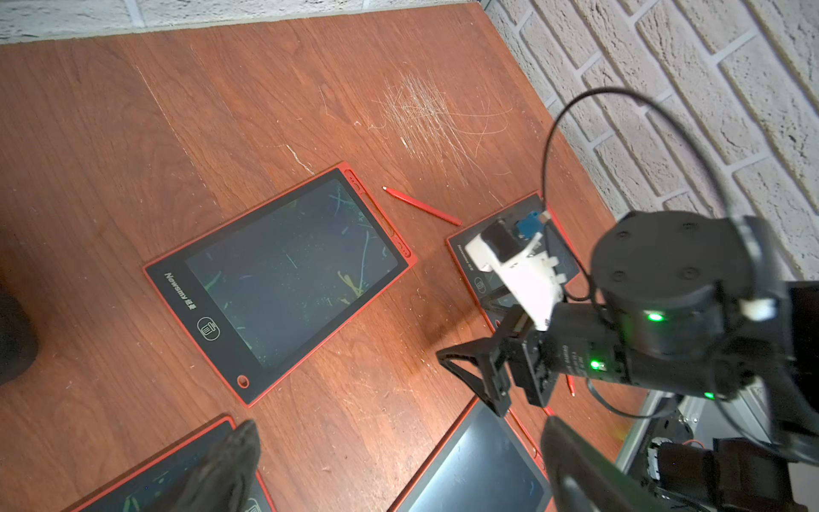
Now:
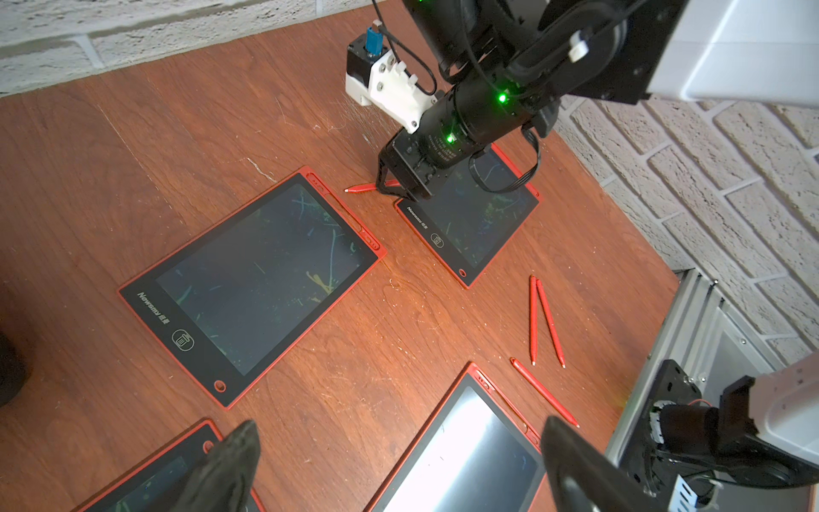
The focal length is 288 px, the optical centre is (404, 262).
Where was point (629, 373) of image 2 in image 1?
[630, 407]
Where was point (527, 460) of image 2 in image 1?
[535, 486]
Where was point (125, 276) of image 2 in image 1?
[152, 253]
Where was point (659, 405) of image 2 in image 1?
[657, 441]
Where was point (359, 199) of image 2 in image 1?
[393, 202]
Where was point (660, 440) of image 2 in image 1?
[657, 477]
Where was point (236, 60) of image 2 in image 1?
[283, 42]
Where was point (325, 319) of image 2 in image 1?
[353, 322]
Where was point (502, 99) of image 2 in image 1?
moved
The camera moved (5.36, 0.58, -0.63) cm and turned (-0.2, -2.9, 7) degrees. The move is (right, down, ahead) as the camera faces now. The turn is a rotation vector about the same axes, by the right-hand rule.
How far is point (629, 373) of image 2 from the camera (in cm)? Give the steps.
In image 1: (630, 407)
Lens distortion: small, but non-square pixels can throw off triangulation
Estimated depth ≈ 41.3 cm
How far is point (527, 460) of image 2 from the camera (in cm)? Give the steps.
In image 1: (535, 486)
Lens distortion: small, but non-square pixels can throw off triangulation
Estimated depth ≈ 32.7 cm
